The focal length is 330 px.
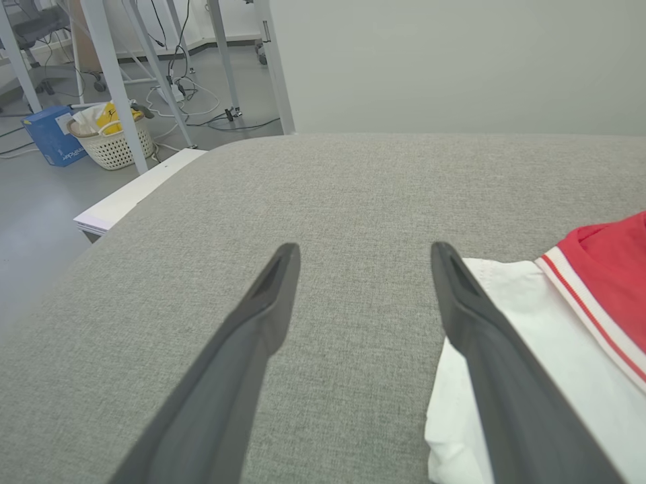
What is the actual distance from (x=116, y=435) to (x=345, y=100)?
607mm

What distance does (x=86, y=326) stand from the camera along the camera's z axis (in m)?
0.23

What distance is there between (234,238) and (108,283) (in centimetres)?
10.1

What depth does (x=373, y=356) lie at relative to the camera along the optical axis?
176 mm

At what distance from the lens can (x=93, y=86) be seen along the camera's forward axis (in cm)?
223.1

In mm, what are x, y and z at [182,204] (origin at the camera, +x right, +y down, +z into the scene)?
(-138, -38, 337)

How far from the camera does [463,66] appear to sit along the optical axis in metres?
0.52

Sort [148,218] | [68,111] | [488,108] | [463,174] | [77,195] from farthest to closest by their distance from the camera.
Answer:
1. [68,111]
2. [77,195]
3. [488,108]
4. [148,218]
5. [463,174]

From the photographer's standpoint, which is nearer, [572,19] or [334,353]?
[334,353]

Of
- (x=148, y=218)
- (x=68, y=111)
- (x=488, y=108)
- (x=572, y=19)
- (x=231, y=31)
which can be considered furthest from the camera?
(x=231, y=31)

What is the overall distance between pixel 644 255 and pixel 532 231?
63mm

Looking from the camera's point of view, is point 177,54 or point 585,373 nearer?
point 585,373

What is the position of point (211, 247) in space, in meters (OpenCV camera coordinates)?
(-0.088, 0.004, 0.270)

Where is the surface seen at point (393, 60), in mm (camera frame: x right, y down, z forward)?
(123, -318, 550)

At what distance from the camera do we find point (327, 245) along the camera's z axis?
0.24 m

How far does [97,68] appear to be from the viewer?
7.092ft

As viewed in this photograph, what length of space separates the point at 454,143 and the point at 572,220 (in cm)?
16.1

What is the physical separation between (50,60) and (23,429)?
3.15 meters

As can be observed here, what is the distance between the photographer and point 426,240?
0.23 m

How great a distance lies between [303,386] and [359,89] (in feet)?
1.87

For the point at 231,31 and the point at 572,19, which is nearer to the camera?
the point at 572,19

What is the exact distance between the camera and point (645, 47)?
0.42 meters

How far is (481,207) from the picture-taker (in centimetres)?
24.6
